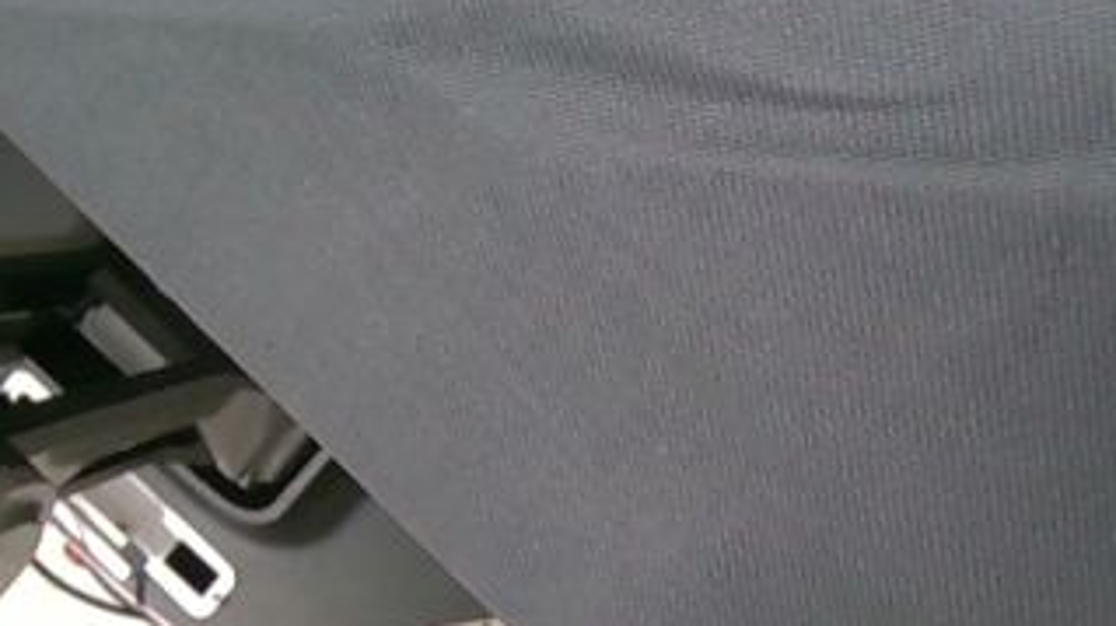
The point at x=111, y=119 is 0.0 cm above the table.
